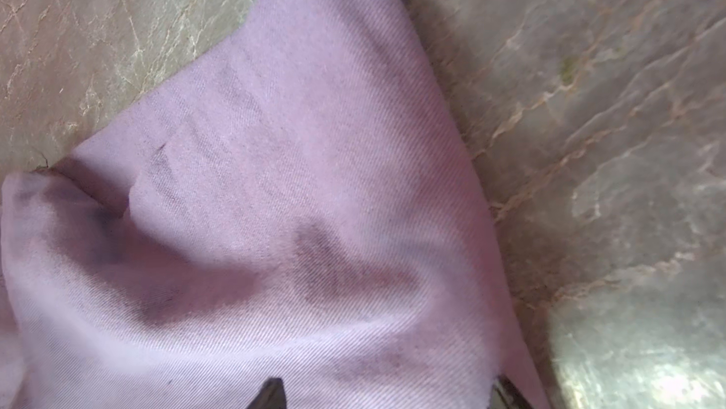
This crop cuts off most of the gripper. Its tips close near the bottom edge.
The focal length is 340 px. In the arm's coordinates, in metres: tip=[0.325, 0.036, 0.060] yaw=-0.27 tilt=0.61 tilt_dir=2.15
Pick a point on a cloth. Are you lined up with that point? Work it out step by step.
Cloth: pixel (264, 232)
Spot straight below the gripper: (443, 332)
Error right in the picture ≈ -0.076 m
Error up in the picture ≈ 0.037 m
Picture right, in the arm's axes = (cos(yaw), sin(yaw)) = (cos(-0.27), sin(-0.27)) = (0.964, -0.267)
Picture up, in the arm's axes = (-sin(yaw), cos(yaw)) = (0.267, 0.964)
Move = error right × picture right + error up × picture up = -0.076 × (0.964, -0.267) + 0.037 × (0.267, 0.964) = (-0.063, 0.056) m
Target = tip + move = (0.325, 0.036) + (-0.063, 0.056) = (0.262, 0.092) m
Distance to move = √((-0.063)² + 0.056²) = 0.084 m
Lined up (within 0.02 m)? 0.084 ≥ 0.02, so no
